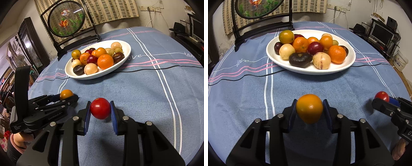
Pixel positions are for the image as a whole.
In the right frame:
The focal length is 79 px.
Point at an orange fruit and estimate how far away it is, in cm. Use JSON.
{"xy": [309, 108], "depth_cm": 9.1}
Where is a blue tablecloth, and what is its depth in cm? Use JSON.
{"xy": [246, 89], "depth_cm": 12.7}
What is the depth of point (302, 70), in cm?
12.4
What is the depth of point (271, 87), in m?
0.140
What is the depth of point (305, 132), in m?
0.097
